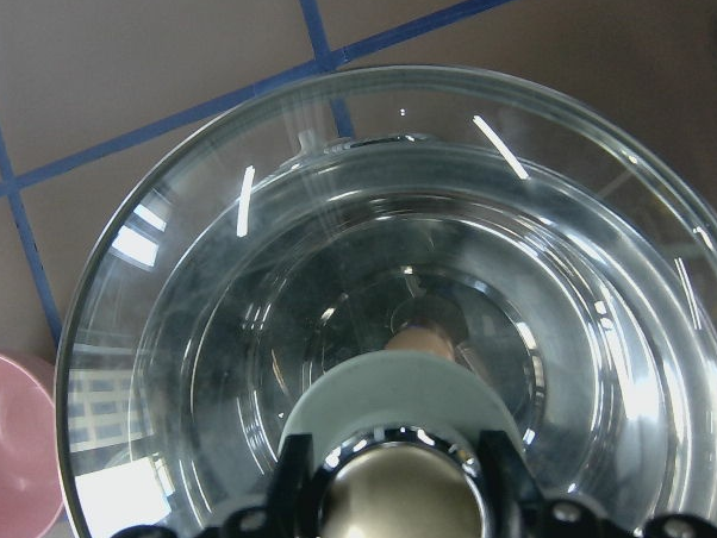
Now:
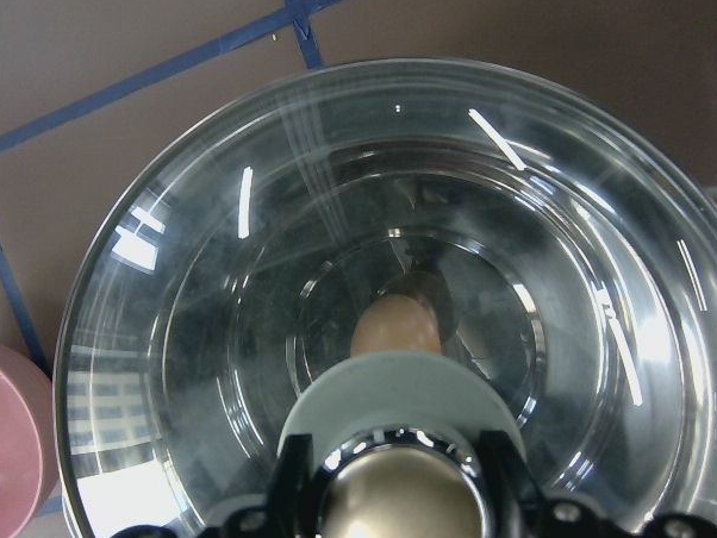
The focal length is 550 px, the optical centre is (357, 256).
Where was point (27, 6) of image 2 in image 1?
[81, 48]
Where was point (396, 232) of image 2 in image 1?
[408, 269]
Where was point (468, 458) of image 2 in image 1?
moved
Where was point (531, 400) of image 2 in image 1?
[530, 431]
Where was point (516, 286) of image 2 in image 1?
[518, 324]
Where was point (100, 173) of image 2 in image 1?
hidden
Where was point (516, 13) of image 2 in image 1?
[526, 72]
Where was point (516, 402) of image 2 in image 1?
hidden
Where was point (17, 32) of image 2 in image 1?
[69, 71]
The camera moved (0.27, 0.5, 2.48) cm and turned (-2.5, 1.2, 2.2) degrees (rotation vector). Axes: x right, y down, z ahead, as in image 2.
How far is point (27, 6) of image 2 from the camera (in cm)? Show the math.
Same point in image 1: (81, 48)
Lens distortion: small
Without the rotation = (81, 48) rotated by (2.5, -1.2, -2.2) degrees = (53, 29)
Disparity in x = 53 - 27 = 26 px
Pixels from centre = 53 - 357 = -304 px
Depth = (focal length * move right - pixels from centre * move ahead) / disparity = (550 * 0.27 - (-304) * 2.48) / 26 = (148.5 - (-753.92)) / 26 = 902.42 / 26 = 34.7 cm
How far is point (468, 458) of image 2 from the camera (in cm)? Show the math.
Same point in image 1: it moved, so can't triangulate
Depth by eye ~ 13.1 cm
